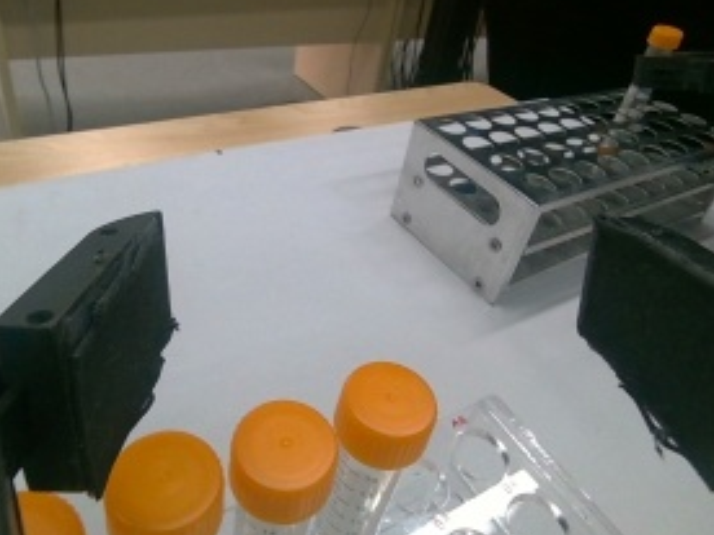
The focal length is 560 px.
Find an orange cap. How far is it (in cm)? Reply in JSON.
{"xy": [285, 440], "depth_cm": 10.7}
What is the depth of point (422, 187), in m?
0.361
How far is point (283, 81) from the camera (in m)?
2.415
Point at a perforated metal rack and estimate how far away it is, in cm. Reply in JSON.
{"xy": [526, 166], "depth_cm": 32.2}
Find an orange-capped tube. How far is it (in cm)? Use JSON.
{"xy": [384, 417], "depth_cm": 11.5}
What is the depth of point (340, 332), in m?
0.301
